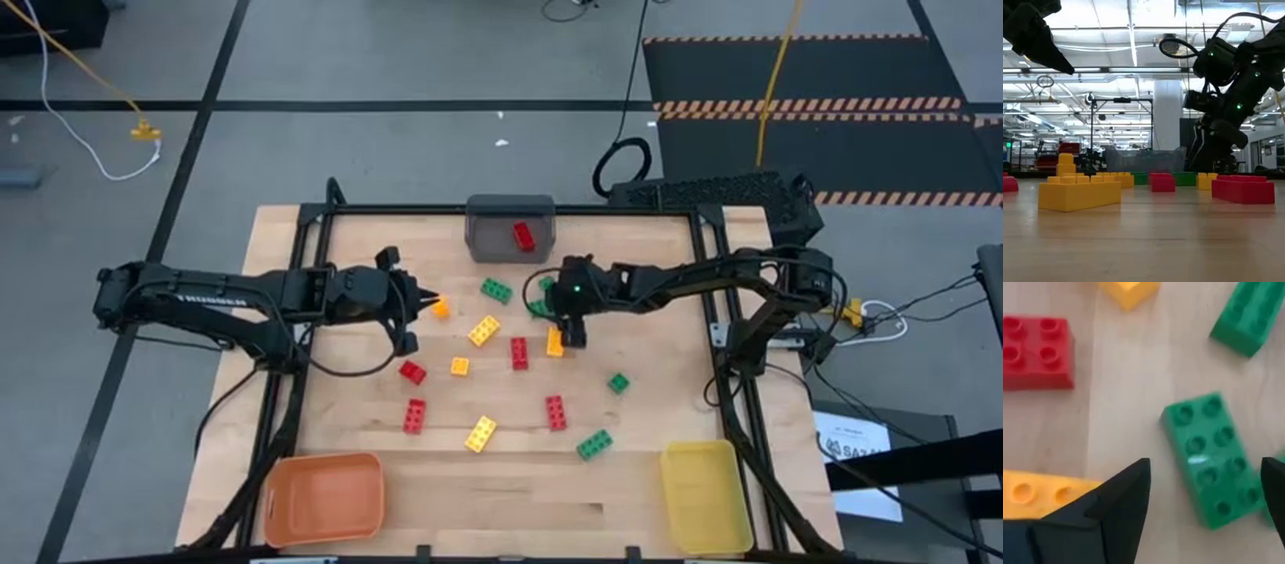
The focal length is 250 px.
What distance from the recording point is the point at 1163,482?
13.4 cm

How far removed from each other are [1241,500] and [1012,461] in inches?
4.40

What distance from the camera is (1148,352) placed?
155mm

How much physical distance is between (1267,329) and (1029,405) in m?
0.140

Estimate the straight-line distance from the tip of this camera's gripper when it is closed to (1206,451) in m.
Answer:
0.016

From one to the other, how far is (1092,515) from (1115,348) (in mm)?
112

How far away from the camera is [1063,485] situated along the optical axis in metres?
0.111

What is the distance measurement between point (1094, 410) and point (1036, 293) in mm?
80

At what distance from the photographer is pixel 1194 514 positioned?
0.130m

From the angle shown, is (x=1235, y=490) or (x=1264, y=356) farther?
(x=1264, y=356)

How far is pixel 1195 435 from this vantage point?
122 mm

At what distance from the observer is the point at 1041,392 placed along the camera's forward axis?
5.61 inches

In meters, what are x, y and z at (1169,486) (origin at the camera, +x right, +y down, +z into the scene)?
(0.014, 0.034, 0.133)

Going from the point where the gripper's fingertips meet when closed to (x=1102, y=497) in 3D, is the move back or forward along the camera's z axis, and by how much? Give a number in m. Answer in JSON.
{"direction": "back", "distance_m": 0.035}

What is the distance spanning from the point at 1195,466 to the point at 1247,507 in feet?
0.104

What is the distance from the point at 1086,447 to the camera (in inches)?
5.36

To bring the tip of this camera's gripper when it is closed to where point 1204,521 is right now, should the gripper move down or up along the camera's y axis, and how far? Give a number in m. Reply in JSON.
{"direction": "down", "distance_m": 0.028}

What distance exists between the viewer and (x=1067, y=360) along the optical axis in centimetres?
13.0

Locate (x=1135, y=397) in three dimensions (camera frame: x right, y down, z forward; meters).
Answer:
(-0.004, -0.014, 0.146)

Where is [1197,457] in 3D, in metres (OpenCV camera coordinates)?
(0.026, 0.017, 0.119)

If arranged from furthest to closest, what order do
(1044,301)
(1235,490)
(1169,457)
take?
(1044,301) → (1169,457) → (1235,490)

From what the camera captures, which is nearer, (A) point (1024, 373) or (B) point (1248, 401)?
(A) point (1024, 373)

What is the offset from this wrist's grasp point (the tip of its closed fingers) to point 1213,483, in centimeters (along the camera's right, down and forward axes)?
(0.6, 0.9, 1.0)

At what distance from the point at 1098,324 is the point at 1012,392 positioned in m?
0.061

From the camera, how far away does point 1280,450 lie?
0.144 metres

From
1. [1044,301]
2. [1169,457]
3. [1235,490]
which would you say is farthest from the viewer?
[1044,301]
